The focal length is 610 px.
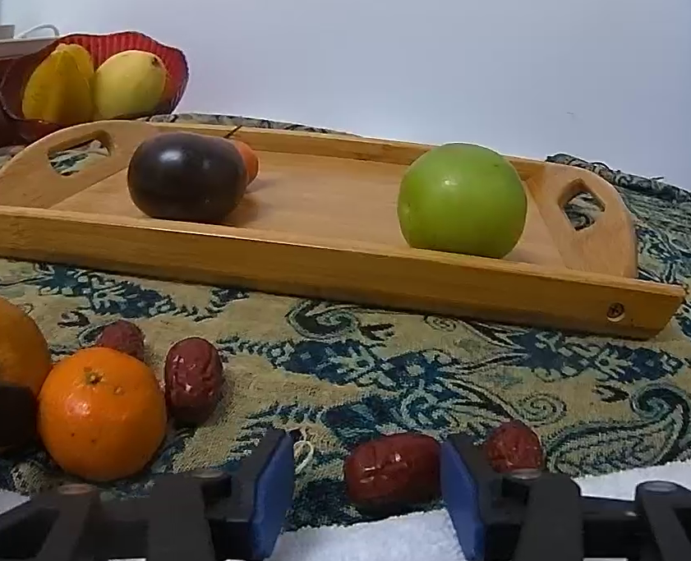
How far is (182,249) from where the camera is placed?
27.3 centimetres

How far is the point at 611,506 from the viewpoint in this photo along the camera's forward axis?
3.38 inches

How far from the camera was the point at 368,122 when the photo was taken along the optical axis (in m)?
0.805

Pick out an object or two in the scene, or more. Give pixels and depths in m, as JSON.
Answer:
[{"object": "red date", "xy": [392, 468], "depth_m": 0.162}]

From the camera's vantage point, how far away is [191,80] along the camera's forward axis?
32.51 inches

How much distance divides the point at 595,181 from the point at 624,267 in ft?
0.423

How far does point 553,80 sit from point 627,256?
0.551m

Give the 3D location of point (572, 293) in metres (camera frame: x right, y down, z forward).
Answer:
(0.097, 0.005, 0.251)

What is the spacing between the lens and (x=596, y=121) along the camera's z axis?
748 millimetres

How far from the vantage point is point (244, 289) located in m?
0.280

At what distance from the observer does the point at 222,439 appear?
19.3 centimetres

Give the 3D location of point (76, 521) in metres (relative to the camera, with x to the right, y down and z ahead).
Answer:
(-0.038, 0.034, 0.076)

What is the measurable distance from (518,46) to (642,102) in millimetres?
184

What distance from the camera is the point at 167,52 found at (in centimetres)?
69.2

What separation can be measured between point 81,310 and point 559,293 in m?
0.210

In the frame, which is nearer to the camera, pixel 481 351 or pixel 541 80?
pixel 481 351

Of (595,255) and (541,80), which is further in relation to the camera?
(541,80)

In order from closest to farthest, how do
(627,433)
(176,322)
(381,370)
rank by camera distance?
(627,433)
(381,370)
(176,322)
